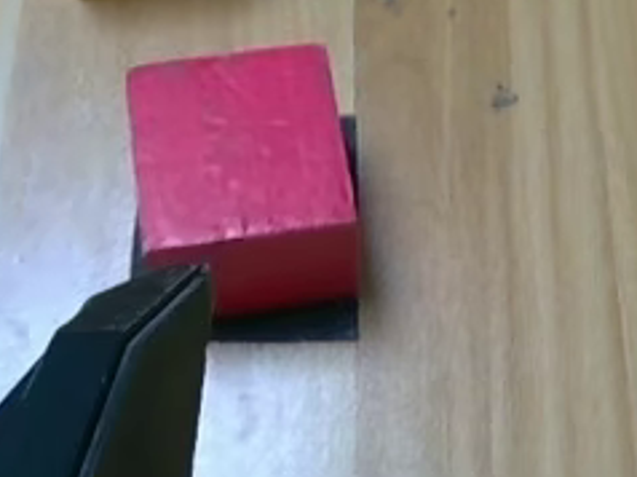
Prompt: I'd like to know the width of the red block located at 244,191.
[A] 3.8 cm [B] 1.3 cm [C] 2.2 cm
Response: [A]

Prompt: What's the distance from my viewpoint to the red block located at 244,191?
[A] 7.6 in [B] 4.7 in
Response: [A]

